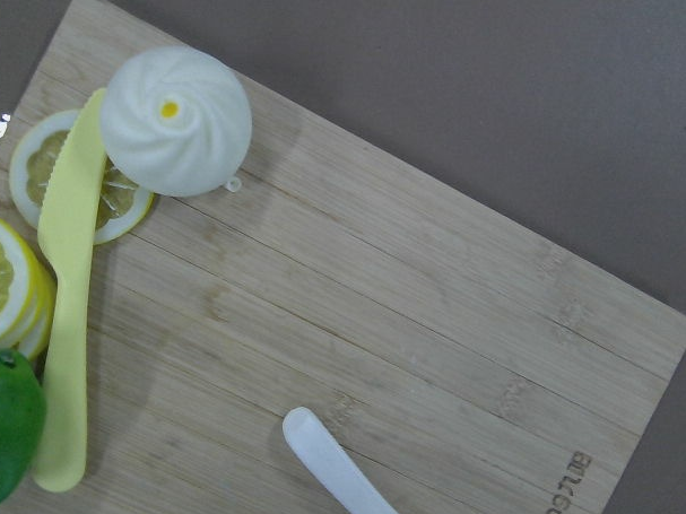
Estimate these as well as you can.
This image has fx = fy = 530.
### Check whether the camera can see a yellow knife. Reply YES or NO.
YES

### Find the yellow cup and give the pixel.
not in the image

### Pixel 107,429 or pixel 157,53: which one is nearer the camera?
pixel 157,53

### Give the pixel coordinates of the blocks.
no blocks in this image

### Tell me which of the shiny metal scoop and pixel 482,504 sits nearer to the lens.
not in view

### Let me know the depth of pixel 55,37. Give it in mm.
222

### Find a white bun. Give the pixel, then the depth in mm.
177,120, 190 mm

